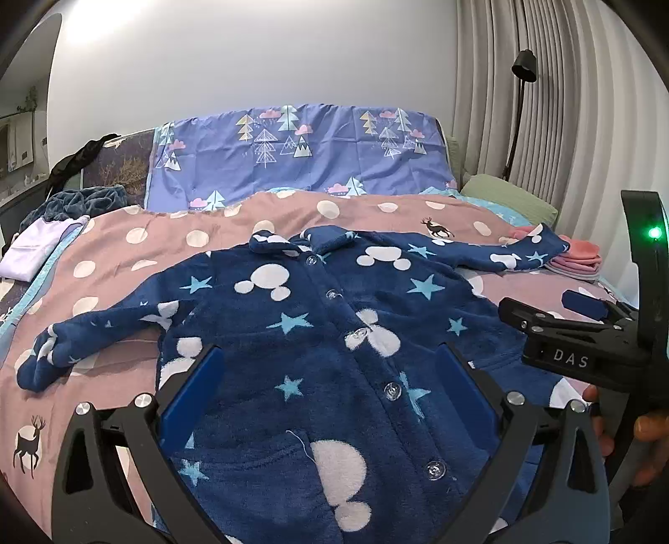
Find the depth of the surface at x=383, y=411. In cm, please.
19.4 cm

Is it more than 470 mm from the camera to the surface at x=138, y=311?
no

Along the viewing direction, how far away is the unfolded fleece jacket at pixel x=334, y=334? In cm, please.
27.8 cm

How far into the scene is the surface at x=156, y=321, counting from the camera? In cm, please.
25.4 cm

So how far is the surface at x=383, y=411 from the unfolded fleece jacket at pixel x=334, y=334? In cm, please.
10.6 cm

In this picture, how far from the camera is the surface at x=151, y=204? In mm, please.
835 mm

